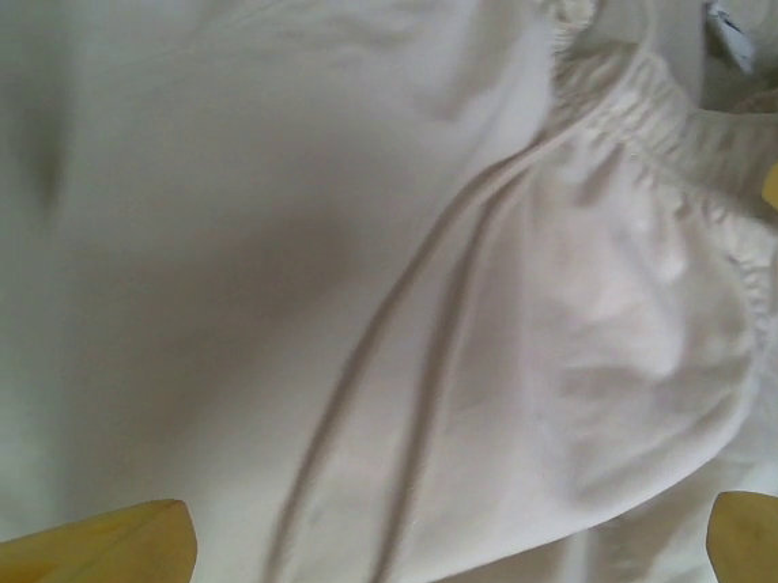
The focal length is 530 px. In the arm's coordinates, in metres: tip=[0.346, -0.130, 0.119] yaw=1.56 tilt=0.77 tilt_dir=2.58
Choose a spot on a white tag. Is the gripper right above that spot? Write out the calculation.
White tag: pixel (736, 41)
Where the gripper would land: (316, 474)
Gap right in the image ≈ 0.231 m
Gap up in the image ≈ 0.234 m
Image right, in the arm's axes = (cos(yaw), sin(yaw)) = (cos(1.56), sin(1.56)) = (0.011, 1.000)
Image up, in the arm's axes = (-sin(yaw), cos(yaw)) = (-1.000, 0.011)
Move = gap right × image right + gap up × image up = 0.231 × (0.011, 1.000) + 0.234 × (-1.000, 0.011) = (-0.231, 0.234) m
Target = tip + move = (0.346, -0.130) + (-0.231, 0.234) = (0.115, 0.104) m
Distance to move = √((-0.231)² + 0.234²) = 0.329 m
Lined up (within 0.02 m)? 0.329 ≥ 0.02, so no
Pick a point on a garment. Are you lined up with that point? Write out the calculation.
Garment: pixel (289, 170)
Where the gripper would land: (316, 474)
Gap right in the image ≈ -0.014 m
Gap up in the image ≈ 0.109 m
Image right, in the arm's axes = (cos(yaw), sin(yaw)) = (cos(1.56), sin(1.56)) = (0.011, 1.000)
Image up, in the arm's axes = (-sin(yaw), cos(yaw)) = (-1.000, 0.011)
Move = gap right × image right + gap up × image up = -0.014 × (0.011, 1.000) + 0.109 × (-1.000, 0.011) = (-0.109, -0.013) m
Target = tip + move = (0.346, -0.130) + (-0.109, -0.013) = (0.237, -0.143) m
Distance to move = √((-0.109)² + (-0.013)²) = 0.110 m
Lined up (within 0.02 m)? 0.110 ≥ 0.02, so no
